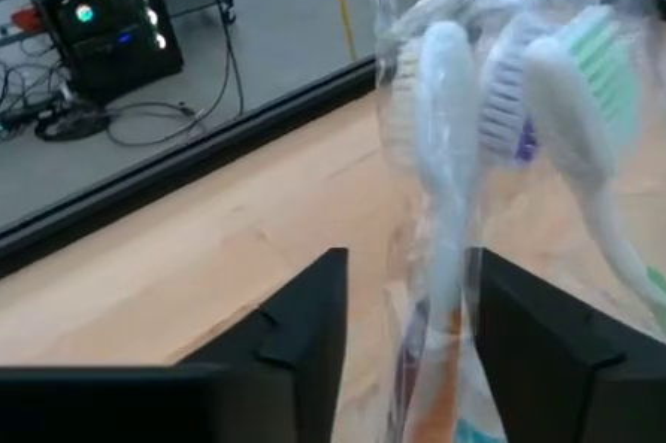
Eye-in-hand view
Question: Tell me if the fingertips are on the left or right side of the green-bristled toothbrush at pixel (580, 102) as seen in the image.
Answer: left

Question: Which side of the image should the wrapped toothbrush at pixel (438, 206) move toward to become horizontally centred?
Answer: left

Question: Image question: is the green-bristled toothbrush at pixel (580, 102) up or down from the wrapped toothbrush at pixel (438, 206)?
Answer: up

